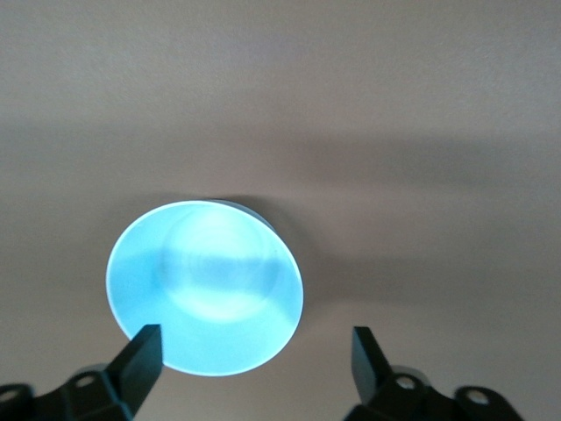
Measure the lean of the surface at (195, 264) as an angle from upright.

around 89°

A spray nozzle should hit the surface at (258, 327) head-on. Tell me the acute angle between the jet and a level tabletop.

around 22°

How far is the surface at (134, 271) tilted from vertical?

around 16°

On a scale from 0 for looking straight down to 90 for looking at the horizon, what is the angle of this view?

around 16°

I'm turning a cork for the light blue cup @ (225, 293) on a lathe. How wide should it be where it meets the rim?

around 4.5 inches

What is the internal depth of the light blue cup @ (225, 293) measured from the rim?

around 1.7 inches

